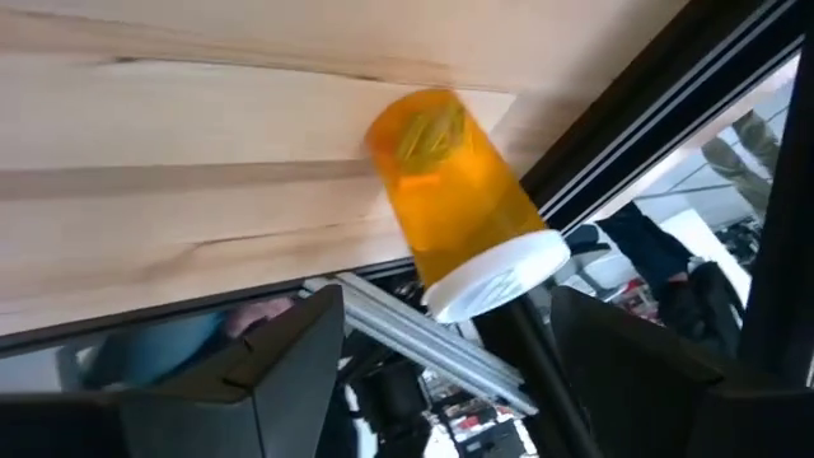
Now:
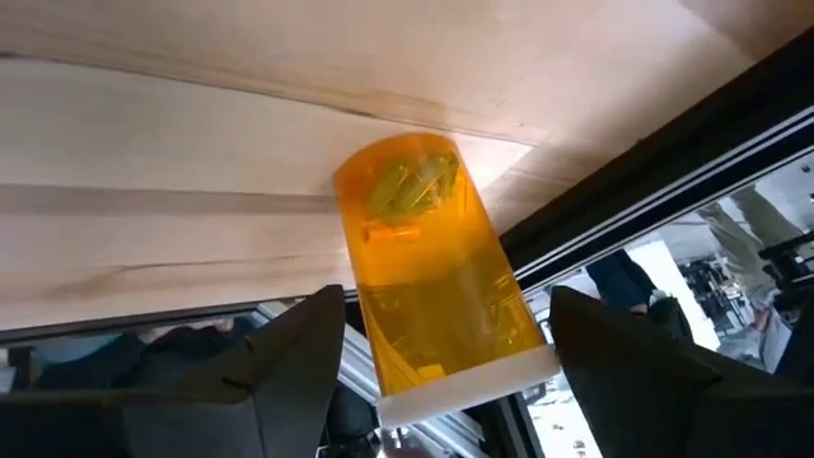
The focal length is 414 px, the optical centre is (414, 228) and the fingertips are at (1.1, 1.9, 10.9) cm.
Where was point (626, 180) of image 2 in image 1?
[607, 115]
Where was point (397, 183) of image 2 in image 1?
[416, 135]
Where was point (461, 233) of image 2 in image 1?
[479, 174]
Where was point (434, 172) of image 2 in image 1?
[445, 122]
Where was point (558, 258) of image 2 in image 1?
[571, 199]
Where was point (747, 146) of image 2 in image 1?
[705, 64]
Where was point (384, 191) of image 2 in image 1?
[407, 143]
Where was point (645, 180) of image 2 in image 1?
[623, 112]
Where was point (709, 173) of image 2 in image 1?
[678, 98]
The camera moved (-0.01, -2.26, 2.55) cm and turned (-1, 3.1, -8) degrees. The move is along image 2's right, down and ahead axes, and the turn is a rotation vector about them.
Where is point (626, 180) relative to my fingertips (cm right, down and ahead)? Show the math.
Same point in image 1: (607, 115)
Lens distortion: small
Without the rotation = (607, 115) rotated by (1, -3.1, 8) degrees = (595, 136)
Disparity in y = 136 − 180 = -44 px
Pixels from centre = 136 − 228 = -92 px
Depth = (focal length × move down − pixels from centre × move ahead) ÷ disparity = (414 × (-2.26) − (-92) × 2.55) ÷ (-44) = (-935.64 − (-234.6)) ÷ (-44) = -701.04 ÷ (-44) = 15.9 cm
Right of the camera = (x − centre x) × depth ÷ focal length = (626 − 414) × 15.9 ÷ 414 = 8.1 cm
Down from the camera = (y − centre y) × depth ÷ focal length = (180 − 228) × 15.9 ÷ 414 = -1.8 cm
From the fingertips = (right, down, depth) − fingertips = (8.1, -1.8, 15.9) − (1.1, 1.9, 10.9) = (7.0, -3.7, 5.0) cm
Would the fingertips close on that exact spot? no
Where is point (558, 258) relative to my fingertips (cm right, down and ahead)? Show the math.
Same point in image 1: (571, 199)
Lens distortion: small
Without the rotation = (571, 199) rotated by (1, -3.1, 8) degrees = (549, 213)
Disparity in y = 213 − 258 = -45 px
Pixels from centre = 213 − 228 = -15 px
Depth = (focal length × move down − pixels from centre × move ahead) ÷ disparity = (414 × (-2.26) − (-15) × 2.55) ÷ (-45) = (-935.64 − (-38.25)) ÷ (-45) = -897.39 ÷ (-45) = 19.9 cm
Right of the camera = (x − centre x) × depth ÷ focal length = (558 − 414) × 19.9 ÷ 414 = 6.9 cm
Down from the camera = (y − centre y) × depth ÷ focal length = (258 − 228) × 19.9 ÷ 414 = 1.4 cm
From the fingertips = (right, down, depth) − fingertips = (6.9, 1.4, 19.9) − (1.1, 1.9, 10.9) = (5.8, -0.5, 9.0) cm
Would the fingertips close on that exact spot? no
